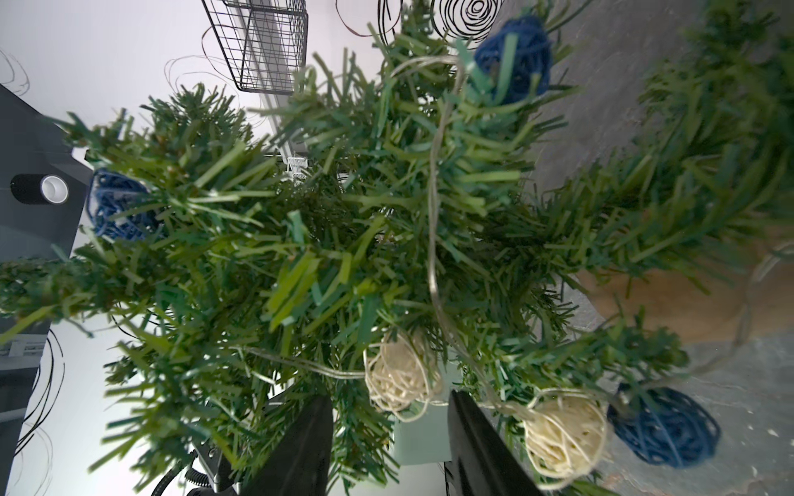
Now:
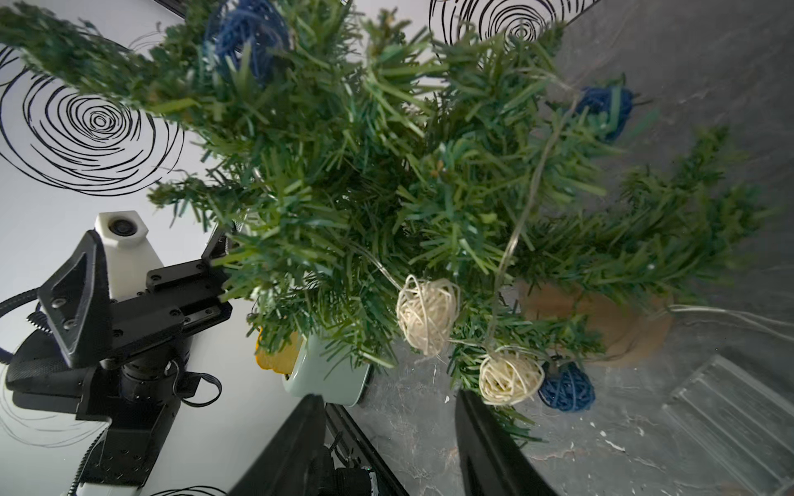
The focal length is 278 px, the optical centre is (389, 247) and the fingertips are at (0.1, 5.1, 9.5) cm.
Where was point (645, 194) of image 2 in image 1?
[668, 101]
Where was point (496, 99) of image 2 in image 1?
[365, 125]
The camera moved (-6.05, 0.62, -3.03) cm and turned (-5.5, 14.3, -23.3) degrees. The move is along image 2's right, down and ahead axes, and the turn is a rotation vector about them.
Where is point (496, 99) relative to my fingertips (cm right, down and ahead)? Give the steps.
Same point in image 1: (365, 125)
Lens distortion: small
Without the rotation = (365, 125) rotated by (5.5, -14.3, 23.3) degrees = (353, 74)
Disparity in x = 353 - 496 = -143 px
Pixels from centre = 353 - 389 = -36 px
Depth = (focal length · move right - pixels from centre · move ahead) / disparity = (278 · (-6.05) - (-36) · (-3.03)) / (-143) = (-1681.9 - 109.08) / (-143) = -1790.98 / (-143) = 12.5 cm
Right of the camera ≈ 4.9 cm
Down from the camera ≈ -6.2 cm
From the fingertips = (right, down, depth) - fingertips = (4.9, -6.2, 12.5) - (0.1, 5.1, 9.5) = (4.8, -11.3, 3.0) cm
Would closing now pinch that exact spot? no
